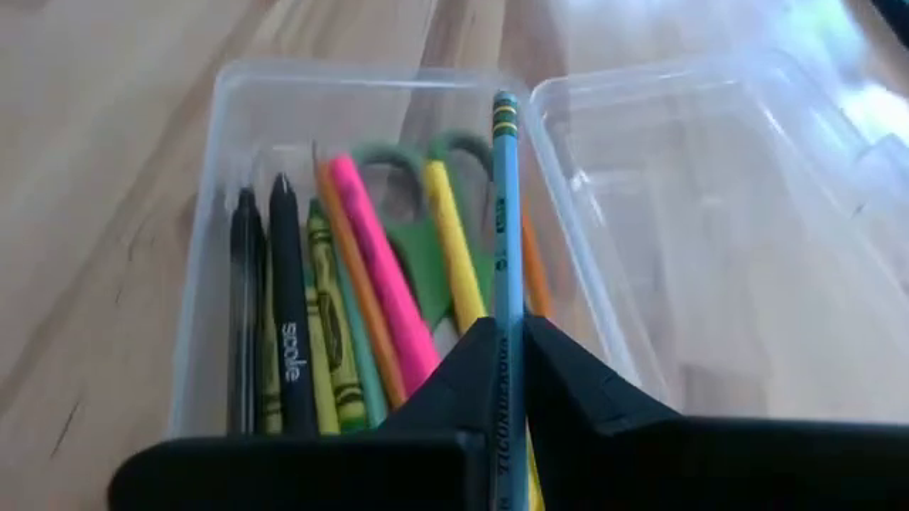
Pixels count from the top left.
Gripper-frame vertical error to the pink highlighter seen at <412, 338>?
A) up 2.6 centimetres
B) down 2.6 centimetres

B)

Gripper-frame vertical error to the light blue pencil seen at <509, 276> in cm?

up 1.6 centimetres

Gripper-frame vertical error to the orange pencil seen at <379, 339>?
A) down 2.6 centimetres
B) up 2.6 centimetres

A)

If the gripper were to line up with the pink highlighter seen at <412, 338>, would it shift left or right?
A) right
B) left

B)

Tell me the along-axis distance from the gripper's tips to the orange pencil seen at <379, 339>.
A) 4.4 centimetres
B) 9.5 centimetres

A)

Relative to the gripper, is the green crayon seen at <335, 331> on the left?
A) No
B) Yes

B)

3 centimetres forward along the gripper axis — would that still leave it short of the pink highlighter seen at <412, 338>?
A) No
B) Yes

B)

How far forward must the end effector still travel before its fingertips come level with the green crayon seen at <335, 331>?
A) 21.1 centimetres
B) 2.2 centimetres
C) 9.9 centimetres
D) 4.7 centimetres

D)

